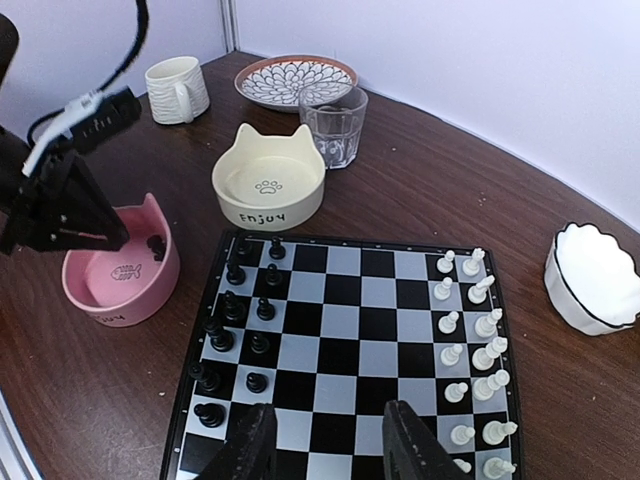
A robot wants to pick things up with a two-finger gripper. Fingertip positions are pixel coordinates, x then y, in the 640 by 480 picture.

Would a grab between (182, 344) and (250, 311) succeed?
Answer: Yes

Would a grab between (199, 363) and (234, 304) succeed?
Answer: No

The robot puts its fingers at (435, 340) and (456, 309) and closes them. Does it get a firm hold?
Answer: Yes

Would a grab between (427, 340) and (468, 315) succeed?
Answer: Yes

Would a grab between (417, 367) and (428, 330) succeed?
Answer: No

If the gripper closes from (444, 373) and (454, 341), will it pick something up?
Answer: Yes

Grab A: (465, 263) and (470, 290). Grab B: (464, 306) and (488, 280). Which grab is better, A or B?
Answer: B

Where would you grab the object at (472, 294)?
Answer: [[476, 280], [479, 308]]

